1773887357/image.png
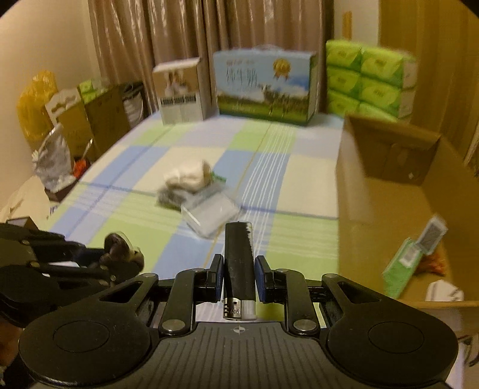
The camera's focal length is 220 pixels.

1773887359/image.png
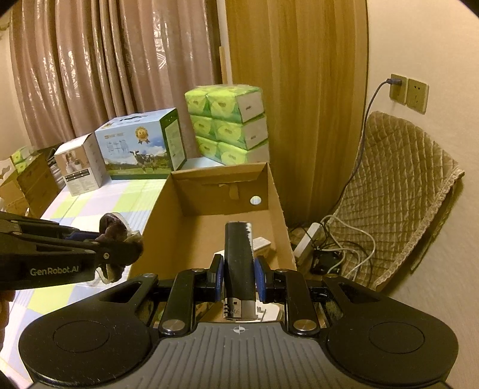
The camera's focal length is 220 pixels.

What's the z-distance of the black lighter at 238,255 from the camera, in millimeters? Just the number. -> 149
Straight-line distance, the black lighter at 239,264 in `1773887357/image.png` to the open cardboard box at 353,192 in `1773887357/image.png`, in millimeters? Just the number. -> 174
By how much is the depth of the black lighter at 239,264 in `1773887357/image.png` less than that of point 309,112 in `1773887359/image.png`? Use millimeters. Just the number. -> 585
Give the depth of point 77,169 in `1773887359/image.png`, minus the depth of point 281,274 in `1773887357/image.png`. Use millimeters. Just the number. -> 546
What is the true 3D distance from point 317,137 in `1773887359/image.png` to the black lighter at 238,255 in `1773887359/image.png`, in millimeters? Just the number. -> 772
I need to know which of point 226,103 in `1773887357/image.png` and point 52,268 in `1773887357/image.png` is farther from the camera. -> point 226,103 in `1773887357/image.png`
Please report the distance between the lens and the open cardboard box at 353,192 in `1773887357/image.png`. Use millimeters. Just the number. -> 240
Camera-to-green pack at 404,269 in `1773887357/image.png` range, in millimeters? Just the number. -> 196
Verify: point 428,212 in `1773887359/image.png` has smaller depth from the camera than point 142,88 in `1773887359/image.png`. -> Yes
